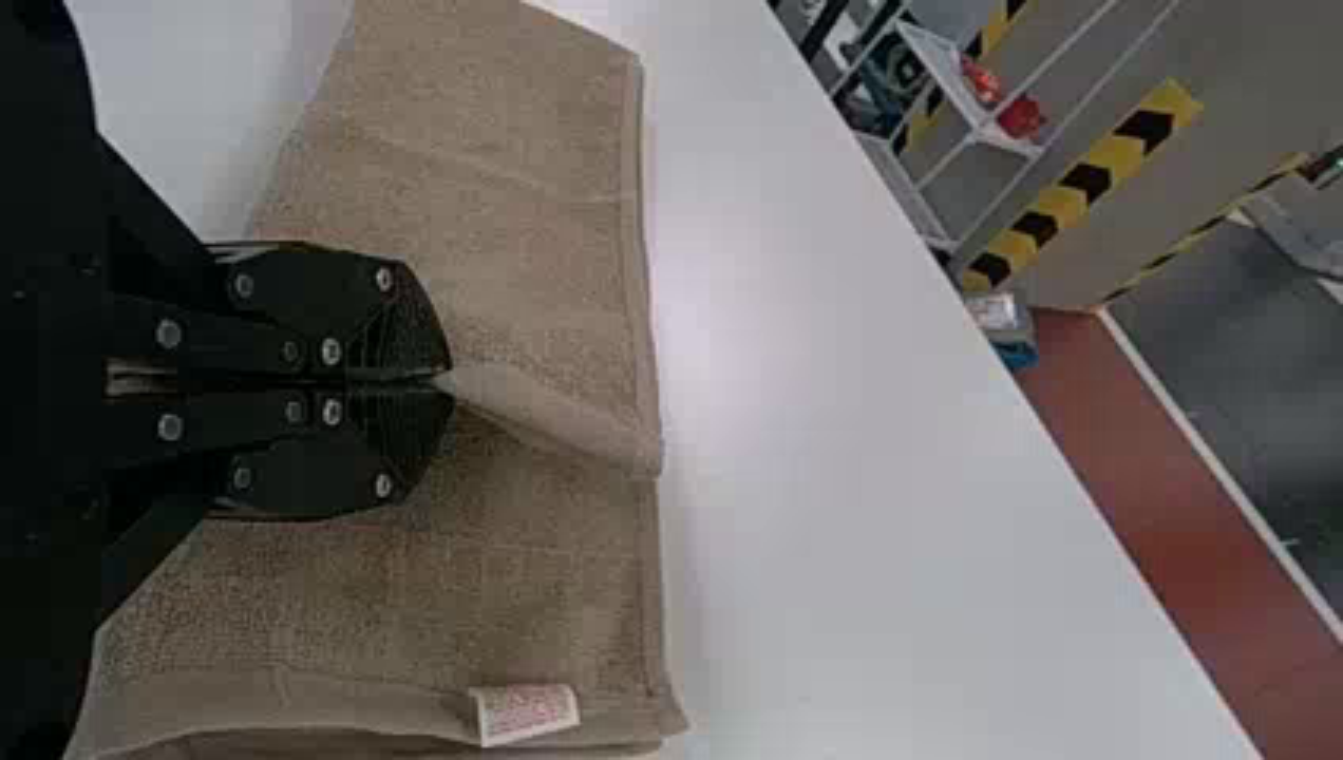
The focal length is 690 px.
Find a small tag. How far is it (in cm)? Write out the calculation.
Pixel: (521, 710)
Edge pixels: (480, 717), (579, 712)
Apparent span = √((579 - 480)² + (717 - 712)²) = 99 px
True span ≈ 3.2 cm
Distance = focal length × true span / apparent span = 690 × 3.2 / 99 = 22.3 cm
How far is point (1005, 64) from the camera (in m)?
2.166
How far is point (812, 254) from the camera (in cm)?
50.5
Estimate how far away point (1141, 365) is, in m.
2.813
